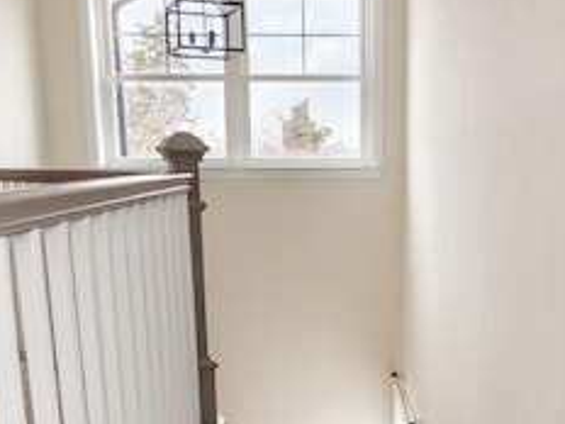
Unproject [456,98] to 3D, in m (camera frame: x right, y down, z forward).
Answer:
(0.75, -0.46, 3.07)

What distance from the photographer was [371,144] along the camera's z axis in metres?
5.05

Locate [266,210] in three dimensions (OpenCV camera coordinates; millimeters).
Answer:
(-95, 16, 5091)

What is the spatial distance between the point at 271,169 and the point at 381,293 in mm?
1176

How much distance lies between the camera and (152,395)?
6.55 feet

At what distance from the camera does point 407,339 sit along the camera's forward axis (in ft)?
15.4

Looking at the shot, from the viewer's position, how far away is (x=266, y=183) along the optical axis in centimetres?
509

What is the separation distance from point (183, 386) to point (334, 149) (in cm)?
293

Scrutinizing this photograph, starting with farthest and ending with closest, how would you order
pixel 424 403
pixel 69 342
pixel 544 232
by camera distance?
pixel 424 403 > pixel 544 232 > pixel 69 342

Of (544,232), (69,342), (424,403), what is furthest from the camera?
(424,403)

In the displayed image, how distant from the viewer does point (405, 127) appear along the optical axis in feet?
16.3

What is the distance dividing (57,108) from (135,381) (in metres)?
3.66

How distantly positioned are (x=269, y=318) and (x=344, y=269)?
65 cm

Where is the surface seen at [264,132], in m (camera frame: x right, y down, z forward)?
(-0.11, -0.53, 5.17)

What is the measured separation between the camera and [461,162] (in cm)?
291

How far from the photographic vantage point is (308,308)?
16.8 ft

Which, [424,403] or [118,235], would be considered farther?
[424,403]

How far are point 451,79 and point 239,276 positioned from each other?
95.6 inches

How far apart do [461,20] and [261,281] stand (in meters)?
2.64

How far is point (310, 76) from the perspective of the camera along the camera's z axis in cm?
512

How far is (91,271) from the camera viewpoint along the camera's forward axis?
151 cm

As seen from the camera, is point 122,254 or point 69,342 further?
point 122,254
